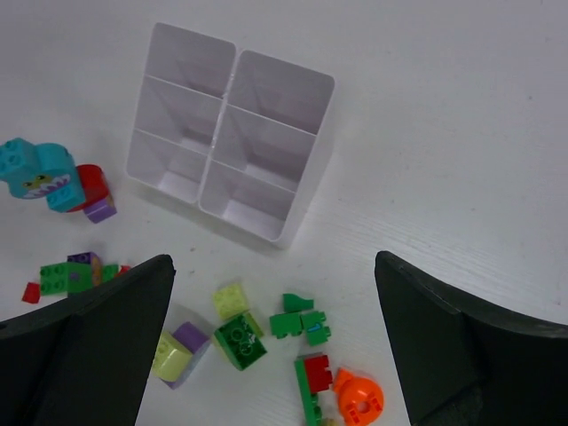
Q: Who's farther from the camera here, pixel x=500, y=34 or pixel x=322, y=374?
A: pixel x=500, y=34
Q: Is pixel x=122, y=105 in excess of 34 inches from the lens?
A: no
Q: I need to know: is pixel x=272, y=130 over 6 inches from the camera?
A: yes
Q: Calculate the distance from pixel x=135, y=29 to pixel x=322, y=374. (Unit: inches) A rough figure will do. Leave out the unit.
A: 21
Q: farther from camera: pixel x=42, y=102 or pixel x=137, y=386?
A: pixel x=42, y=102
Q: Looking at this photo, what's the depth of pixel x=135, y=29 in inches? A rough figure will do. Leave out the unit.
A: 20
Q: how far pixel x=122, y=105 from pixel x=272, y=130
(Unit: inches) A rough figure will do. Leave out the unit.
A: 10
